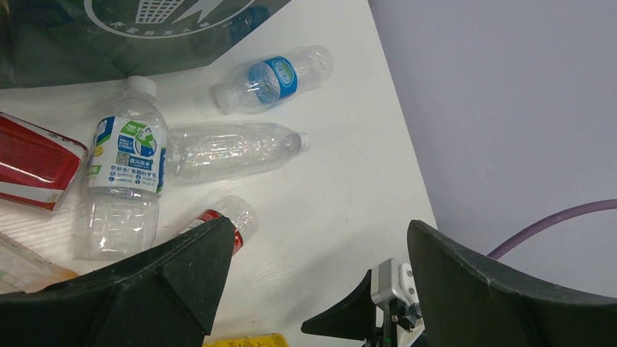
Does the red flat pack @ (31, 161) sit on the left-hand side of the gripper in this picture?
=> yes
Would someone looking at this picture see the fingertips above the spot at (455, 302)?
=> yes
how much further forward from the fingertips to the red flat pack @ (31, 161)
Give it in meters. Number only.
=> 0.101
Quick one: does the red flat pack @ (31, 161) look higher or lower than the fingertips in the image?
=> higher
